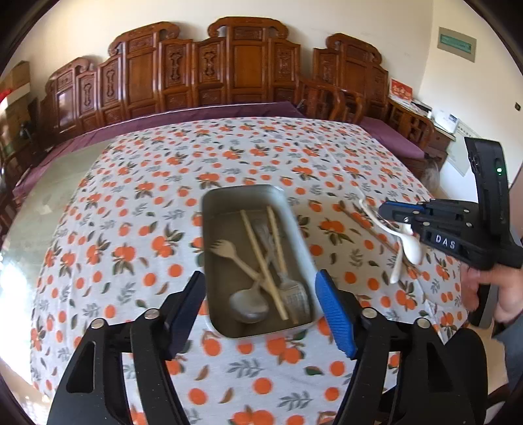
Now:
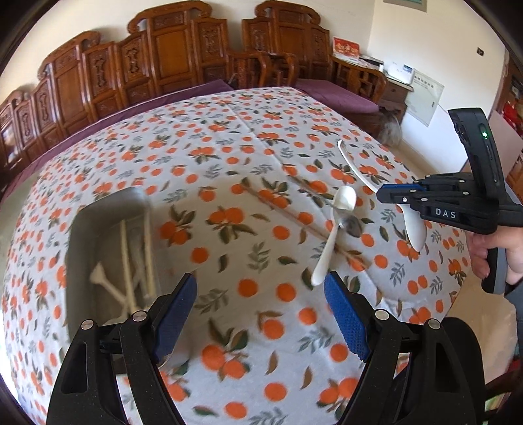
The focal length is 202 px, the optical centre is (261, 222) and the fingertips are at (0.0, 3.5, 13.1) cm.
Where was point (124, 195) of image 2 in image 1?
[256, 190]
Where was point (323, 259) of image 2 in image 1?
[396, 267]
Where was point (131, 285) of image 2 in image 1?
[265, 264]
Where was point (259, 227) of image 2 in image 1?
[355, 238]
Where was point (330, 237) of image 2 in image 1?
[399, 254]
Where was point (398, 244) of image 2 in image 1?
[437, 267]
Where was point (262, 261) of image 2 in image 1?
[359, 261]
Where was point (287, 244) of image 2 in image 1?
[372, 253]
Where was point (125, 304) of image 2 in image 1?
[257, 279]
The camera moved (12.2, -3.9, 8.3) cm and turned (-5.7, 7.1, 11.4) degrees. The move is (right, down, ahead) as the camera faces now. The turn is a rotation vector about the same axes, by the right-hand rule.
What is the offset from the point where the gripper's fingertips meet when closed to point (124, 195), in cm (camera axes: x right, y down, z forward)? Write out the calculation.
Match in image 1: (256, 190)
Lens distortion: too large to triangulate
Estimated depth ~ 21.5 cm
Right of the camera ~ -17.7 cm
Down from the camera ~ -3.4 cm
Offset = (right, down, depth) - fingertips = (-17.7, -3.4, 21.5) - (0.0, 3.5, 13.1) = (-17.7, -6.9, 8.4) cm
If I closed now, would that point be between the fingertips? no
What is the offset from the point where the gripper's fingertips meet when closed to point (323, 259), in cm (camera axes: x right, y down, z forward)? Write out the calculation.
Match in image 1: (396, 267)
Lens distortion: too large to triangulate
Estimated depth ~ 21.7 cm
Right of the camera ~ 7.0 cm
Down from the camera ~ 4.1 cm
Offset = (right, down, depth) - fingertips = (7.0, 4.1, 21.7) - (0.0, 3.5, 13.1) = (7.0, 0.6, 8.6) cm
If I closed now, would that point be between the fingertips? no
